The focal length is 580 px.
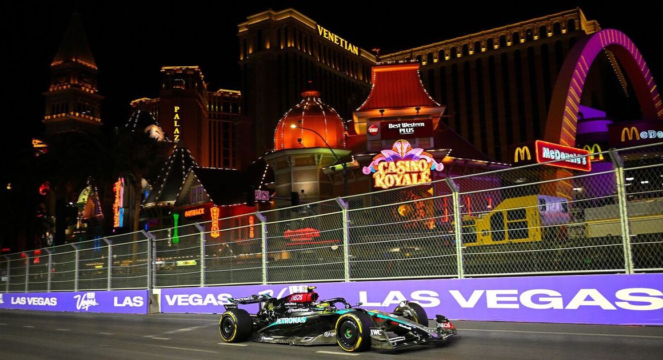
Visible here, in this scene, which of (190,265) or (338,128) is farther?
(338,128)

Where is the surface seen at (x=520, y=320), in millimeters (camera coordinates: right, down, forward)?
(3222, 2386, 9875)

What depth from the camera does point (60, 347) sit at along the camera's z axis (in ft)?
34.6

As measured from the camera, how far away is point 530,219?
992 cm

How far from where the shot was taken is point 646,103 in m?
39.6

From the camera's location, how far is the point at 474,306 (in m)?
10.6

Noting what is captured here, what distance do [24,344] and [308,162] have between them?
3155cm

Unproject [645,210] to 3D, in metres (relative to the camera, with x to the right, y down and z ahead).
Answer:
(5.13, 0.50, 9.48)

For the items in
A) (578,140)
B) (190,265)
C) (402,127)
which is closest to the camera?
(190,265)

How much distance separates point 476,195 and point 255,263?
20.4 ft

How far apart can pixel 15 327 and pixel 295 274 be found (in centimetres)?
784

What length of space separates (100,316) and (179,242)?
3.67 metres

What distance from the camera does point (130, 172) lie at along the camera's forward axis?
146 ft

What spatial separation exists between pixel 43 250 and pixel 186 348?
671 inches

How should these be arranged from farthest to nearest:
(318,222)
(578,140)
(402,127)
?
1. (578,140)
2. (402,127)
3. (318,222)

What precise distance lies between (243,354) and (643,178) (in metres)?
6.54

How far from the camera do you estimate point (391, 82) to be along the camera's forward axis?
40875mm

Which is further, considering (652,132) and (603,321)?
(652,132)

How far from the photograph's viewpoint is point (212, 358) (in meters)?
8.30

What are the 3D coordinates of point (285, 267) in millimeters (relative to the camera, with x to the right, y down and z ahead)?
(-1086, 2071, 13711)

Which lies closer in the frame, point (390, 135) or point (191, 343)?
point (191, 343)

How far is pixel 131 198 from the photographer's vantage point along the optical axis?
71.5 m

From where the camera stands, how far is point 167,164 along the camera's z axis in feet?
199
